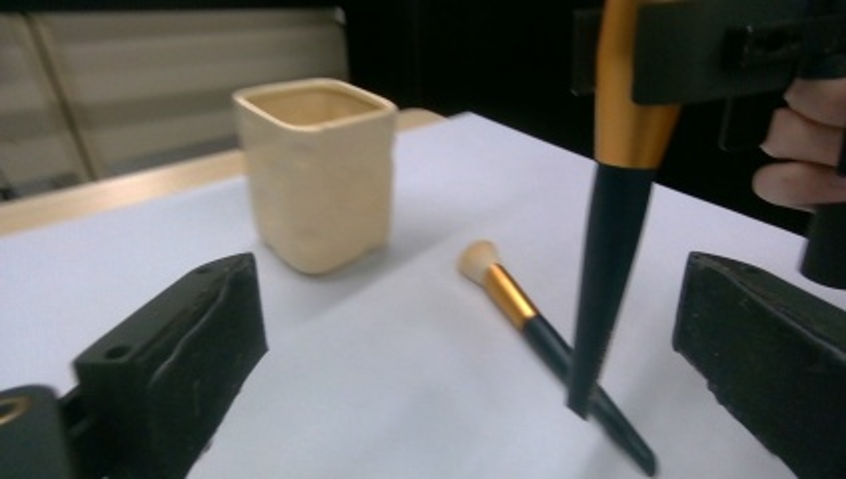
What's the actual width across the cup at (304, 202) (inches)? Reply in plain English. The physical width of the cup at (304, 202) comes out to 3.7 inches.
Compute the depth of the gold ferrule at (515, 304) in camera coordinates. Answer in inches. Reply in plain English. The z-distance from the camera to the gold ferrule at (515, 304) is 10.7 inches.
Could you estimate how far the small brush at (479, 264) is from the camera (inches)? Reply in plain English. Measured from the camera, the small brush at (479, 264) is 11.7 inches away.
